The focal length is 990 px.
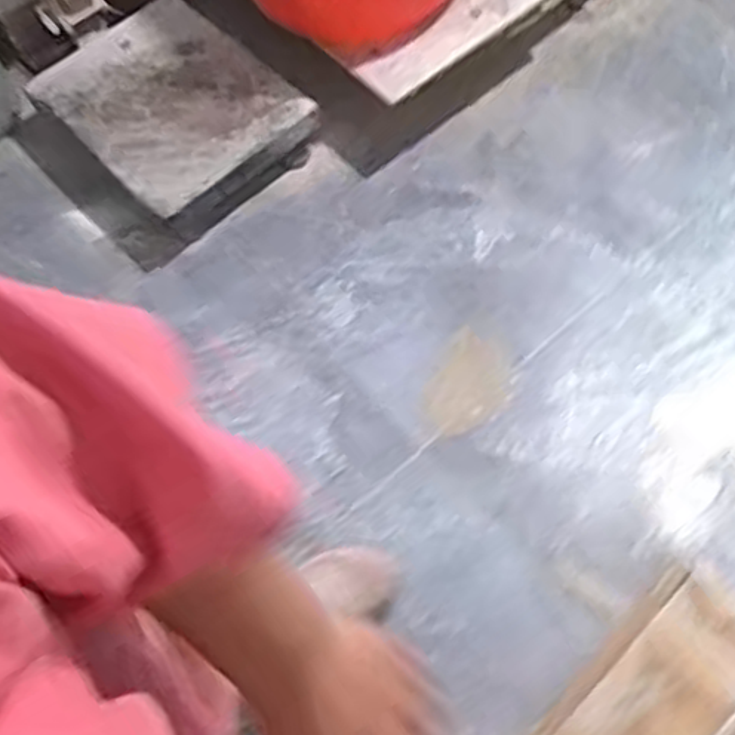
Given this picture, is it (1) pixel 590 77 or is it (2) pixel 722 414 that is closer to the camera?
(2) pixel 722 414

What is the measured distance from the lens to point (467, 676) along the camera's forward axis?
1387 mm

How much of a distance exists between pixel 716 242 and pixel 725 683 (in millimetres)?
731

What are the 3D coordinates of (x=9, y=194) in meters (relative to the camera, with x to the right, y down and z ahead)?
(-0.647, -0.318, 1.868)

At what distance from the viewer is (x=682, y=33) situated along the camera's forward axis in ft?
6.203

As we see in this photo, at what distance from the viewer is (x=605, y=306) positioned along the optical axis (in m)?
1.593

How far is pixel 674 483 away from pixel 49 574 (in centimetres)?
129.1

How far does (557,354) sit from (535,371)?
45 millimetres

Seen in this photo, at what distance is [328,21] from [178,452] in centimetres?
140.4

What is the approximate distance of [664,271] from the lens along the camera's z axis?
1.621 meters

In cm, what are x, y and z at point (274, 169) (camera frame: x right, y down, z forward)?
(-16.3, -35.4, 177.4)

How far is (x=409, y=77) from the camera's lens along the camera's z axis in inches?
65.09

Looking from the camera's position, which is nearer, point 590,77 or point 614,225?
point 614,225

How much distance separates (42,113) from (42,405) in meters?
1.653

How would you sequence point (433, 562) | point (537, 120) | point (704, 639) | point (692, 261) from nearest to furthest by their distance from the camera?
point (704, 639) < point (433, 562) < point (692, 261) < point (537, 120)

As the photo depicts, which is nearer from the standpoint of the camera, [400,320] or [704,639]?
[704,639]

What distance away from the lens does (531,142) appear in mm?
1790

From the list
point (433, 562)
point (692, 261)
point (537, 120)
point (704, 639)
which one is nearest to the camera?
point (704, 639)

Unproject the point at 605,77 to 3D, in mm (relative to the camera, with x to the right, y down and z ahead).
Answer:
(463, -564, 1860)

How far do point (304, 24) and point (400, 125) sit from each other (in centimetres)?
24.1

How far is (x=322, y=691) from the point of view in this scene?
21.28 inches

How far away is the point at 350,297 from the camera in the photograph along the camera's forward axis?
5.506 feet

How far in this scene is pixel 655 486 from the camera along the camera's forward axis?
4.772ft
